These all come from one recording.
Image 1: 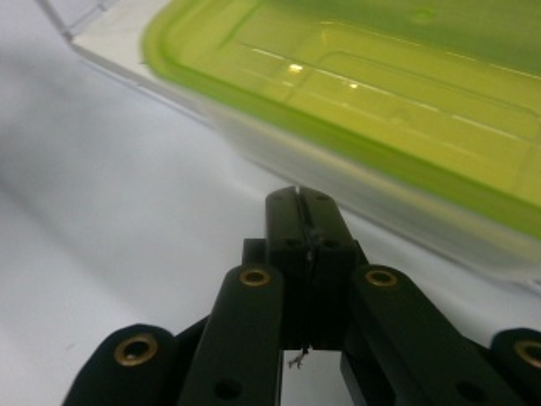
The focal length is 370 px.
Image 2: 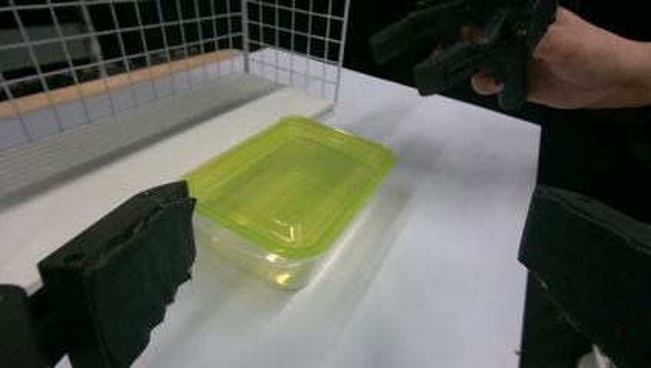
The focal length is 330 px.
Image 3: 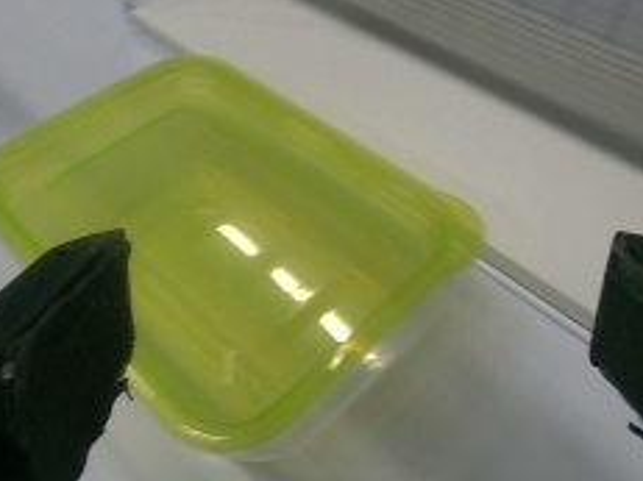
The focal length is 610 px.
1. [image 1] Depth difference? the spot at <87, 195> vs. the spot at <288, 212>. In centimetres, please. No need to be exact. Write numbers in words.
eight centimetres
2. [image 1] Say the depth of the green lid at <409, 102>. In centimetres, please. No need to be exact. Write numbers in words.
seventeen centimetres
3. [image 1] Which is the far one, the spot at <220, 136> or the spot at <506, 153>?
the spot at <220, 136>
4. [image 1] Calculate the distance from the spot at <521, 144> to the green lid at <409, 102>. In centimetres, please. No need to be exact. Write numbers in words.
five centimetres
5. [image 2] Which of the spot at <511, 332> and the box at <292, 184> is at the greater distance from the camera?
the box at <292, 184>
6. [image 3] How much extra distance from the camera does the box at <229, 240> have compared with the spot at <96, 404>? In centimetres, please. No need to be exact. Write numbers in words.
seventeen centimetres
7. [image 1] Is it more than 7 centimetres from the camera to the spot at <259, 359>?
no
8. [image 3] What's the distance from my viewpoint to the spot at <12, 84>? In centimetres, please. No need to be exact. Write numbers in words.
thirty-two centimetres
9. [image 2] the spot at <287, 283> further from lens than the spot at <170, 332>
yes
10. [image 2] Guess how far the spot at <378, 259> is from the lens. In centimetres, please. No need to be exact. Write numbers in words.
twenty-five centimetres
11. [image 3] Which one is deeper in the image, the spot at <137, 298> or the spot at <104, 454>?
the spot at <137, 298>
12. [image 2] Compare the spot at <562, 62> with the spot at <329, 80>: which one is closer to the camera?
the spot at <562, 62>
